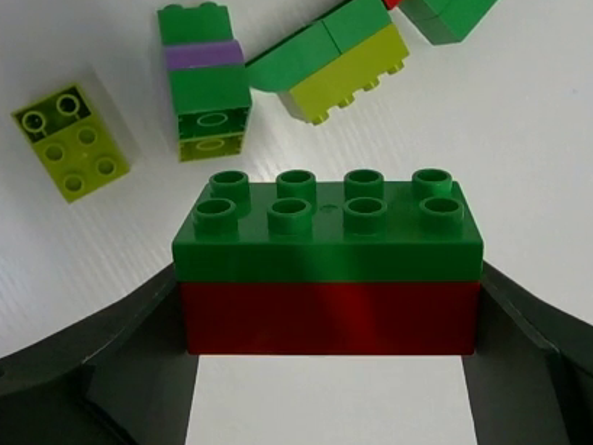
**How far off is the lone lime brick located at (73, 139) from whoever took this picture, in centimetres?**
26.5 centimetres

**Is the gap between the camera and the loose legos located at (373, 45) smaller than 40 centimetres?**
Yes

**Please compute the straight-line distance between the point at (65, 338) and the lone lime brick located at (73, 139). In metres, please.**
0.191 metres

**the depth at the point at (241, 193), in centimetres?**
13.5 centimetres

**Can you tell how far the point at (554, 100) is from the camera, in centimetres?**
34.1 centimetres

